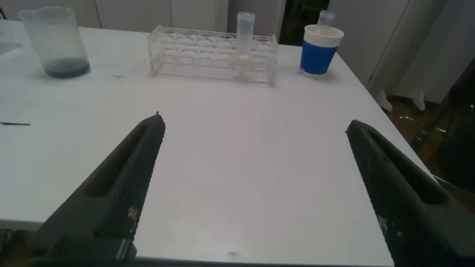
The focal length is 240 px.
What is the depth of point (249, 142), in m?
0.34
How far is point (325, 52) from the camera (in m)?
0.47
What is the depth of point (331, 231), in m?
0.25
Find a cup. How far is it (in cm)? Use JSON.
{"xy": [322, 36], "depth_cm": 45.4}
